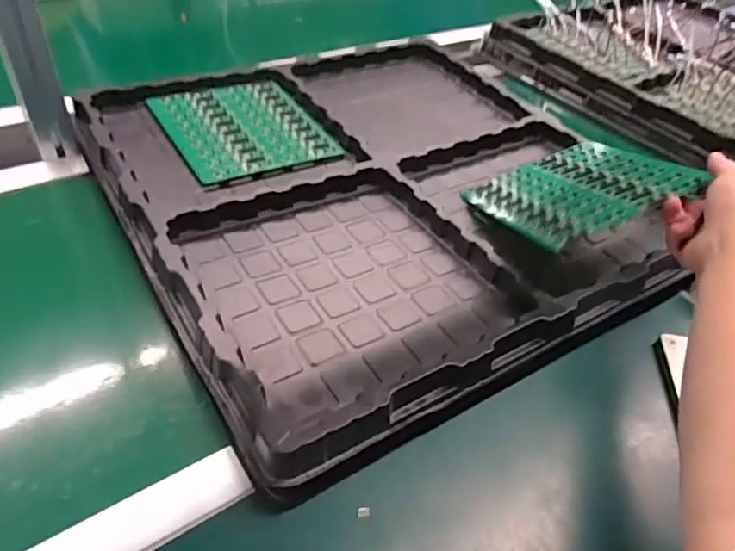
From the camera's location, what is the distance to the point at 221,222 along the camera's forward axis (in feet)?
1.85

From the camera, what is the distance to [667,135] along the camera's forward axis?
2.579 ft

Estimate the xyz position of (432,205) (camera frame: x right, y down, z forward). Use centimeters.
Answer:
(6.7, -7.3, 59.1)

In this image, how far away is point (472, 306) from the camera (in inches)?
20.12

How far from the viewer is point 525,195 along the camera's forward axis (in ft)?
1.93

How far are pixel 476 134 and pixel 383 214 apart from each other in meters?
0.19

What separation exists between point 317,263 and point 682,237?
0.33 metres

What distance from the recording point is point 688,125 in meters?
0.76

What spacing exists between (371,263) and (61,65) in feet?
3.73

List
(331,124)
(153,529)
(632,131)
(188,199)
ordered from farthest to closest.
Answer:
(632,131)
(331,124)
(188,199)
(153,529)

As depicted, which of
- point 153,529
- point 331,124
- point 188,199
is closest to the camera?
point 153,529

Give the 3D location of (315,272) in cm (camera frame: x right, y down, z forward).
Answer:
(-4.8, -0.3, 53.3)

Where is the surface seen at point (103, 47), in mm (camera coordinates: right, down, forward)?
(-536, -464, 1179)

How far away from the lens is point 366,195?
638mm

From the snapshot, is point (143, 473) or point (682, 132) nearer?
point (143, 473)

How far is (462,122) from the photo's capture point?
2.468ft

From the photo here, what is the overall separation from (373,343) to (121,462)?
20.8 cm

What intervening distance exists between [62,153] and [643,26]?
902mm

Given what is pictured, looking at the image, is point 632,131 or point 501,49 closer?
point 632,131

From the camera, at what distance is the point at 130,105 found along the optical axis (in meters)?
0.71

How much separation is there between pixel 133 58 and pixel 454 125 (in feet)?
2.58

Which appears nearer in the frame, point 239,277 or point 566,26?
point 239,277

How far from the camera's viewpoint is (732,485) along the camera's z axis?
0.878ft
